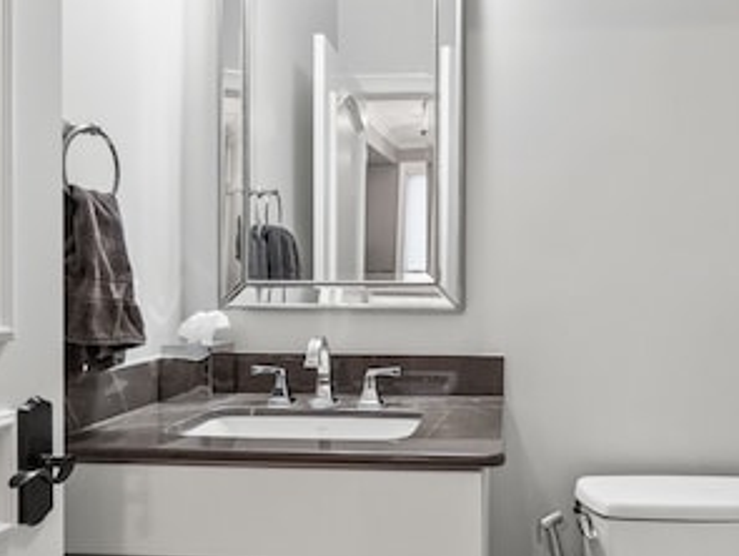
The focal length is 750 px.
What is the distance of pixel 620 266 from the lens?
5.42 feet

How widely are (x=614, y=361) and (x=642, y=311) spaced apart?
0.13 meters

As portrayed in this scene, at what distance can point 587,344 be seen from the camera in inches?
65.7

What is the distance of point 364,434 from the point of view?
1562 mm

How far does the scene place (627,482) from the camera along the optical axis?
1.50 metres

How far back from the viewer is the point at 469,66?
174 cm

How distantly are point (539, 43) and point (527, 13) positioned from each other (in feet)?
0.24

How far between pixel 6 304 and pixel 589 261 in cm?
120

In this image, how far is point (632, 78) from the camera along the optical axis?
64.9 inches

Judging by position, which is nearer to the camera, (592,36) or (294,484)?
(294,484)

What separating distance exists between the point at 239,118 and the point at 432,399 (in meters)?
0.80

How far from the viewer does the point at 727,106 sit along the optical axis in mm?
1602

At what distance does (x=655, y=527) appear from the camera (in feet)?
4.54

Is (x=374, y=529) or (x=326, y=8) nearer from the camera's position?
(x=374, y=529)

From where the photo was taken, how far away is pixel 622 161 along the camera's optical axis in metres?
1.65

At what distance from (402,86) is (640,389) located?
2.89 ft

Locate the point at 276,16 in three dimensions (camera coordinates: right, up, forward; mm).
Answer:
(-205, 613, 1831)

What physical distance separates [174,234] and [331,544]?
3.02 feet

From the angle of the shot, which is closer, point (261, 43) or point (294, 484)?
point (294, 484)

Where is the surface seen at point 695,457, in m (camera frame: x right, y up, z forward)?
(0.73, -0.40, 1.60)

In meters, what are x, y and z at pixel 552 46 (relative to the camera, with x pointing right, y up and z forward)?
(0.42, 0.53, 1.69)
